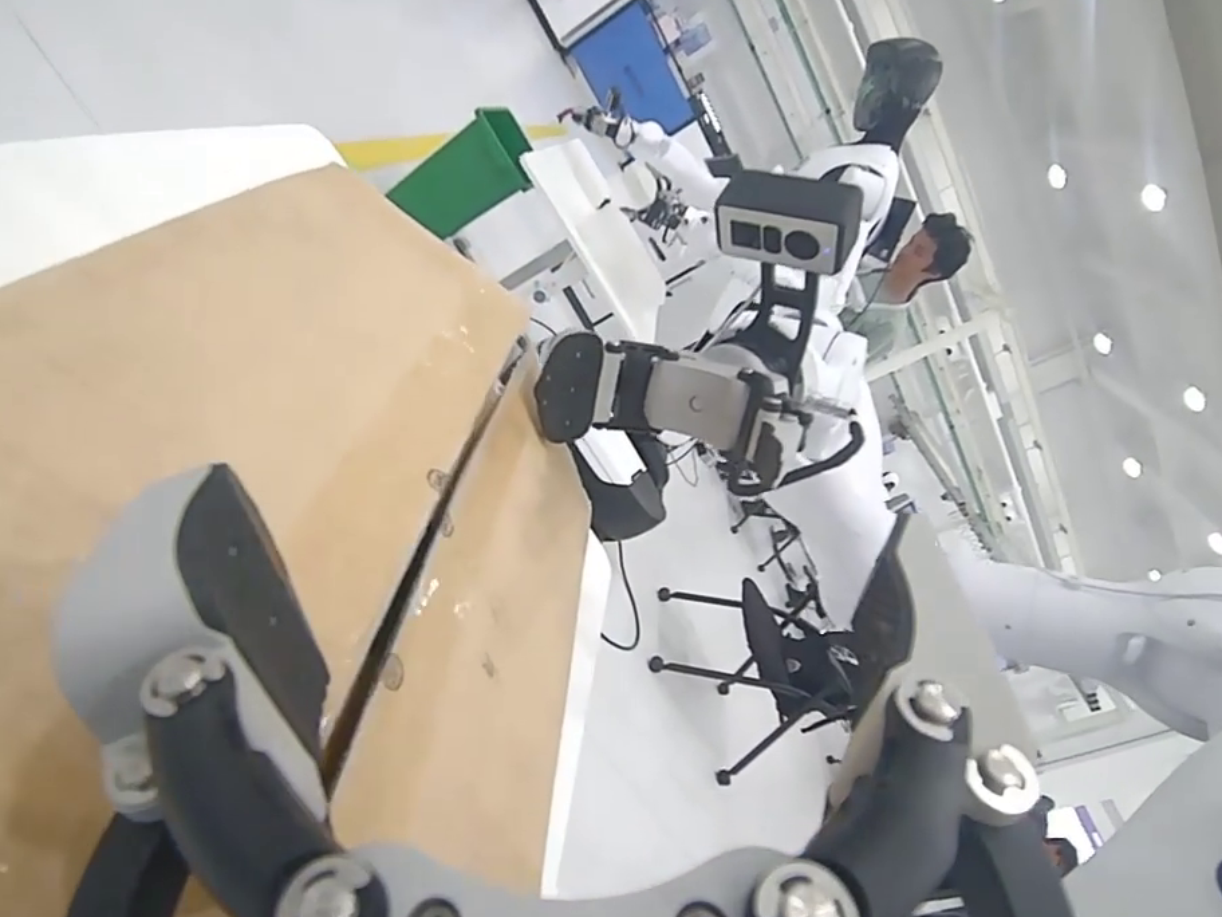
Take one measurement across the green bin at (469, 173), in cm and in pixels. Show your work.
Physical size: about 22.7 cm
Edges: (441, 146), (495, 205)
Size in the image = sqrt((495 - 441)^2 + (205 - 146)^2) = 80 px
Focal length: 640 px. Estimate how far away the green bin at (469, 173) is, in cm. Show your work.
Depth = focal length * physical size / size in the image = 640 * 22.7 / 80 = 181.6 cm
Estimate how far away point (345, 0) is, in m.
2.427
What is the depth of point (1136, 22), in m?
3.735
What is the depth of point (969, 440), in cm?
572.2
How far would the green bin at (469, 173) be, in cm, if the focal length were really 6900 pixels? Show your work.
Depth = focal length * physical size / size in the image = 6900 * 22.7 / 80 = 1957.9 cm
